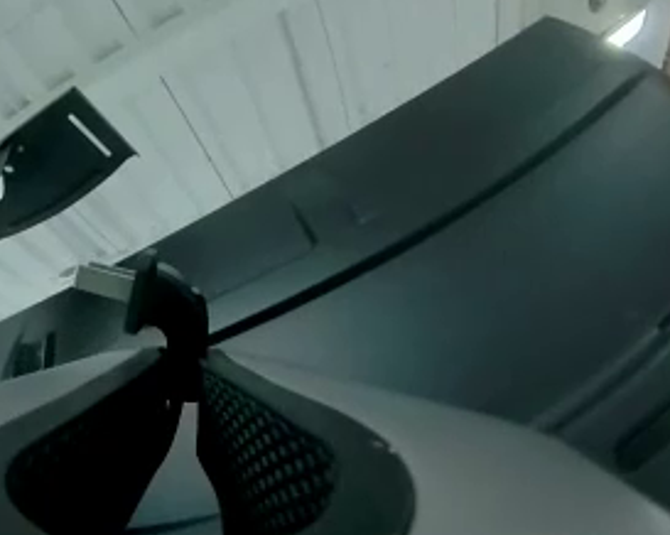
Point (40, 84) appears at a camera distance of 37.7 inches.
From the lens, point (45, 20) is about 31.3 inches away.
Point (155, 204) appears at a camera distance of 67.7 inches.
